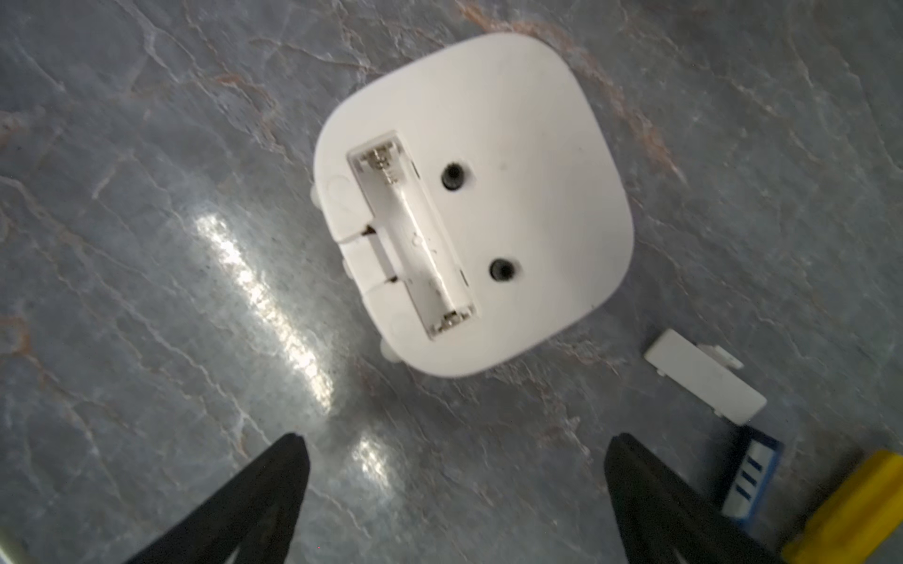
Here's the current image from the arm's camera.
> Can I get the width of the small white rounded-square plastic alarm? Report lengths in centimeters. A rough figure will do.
9
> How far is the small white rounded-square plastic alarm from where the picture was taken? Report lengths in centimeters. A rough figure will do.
10
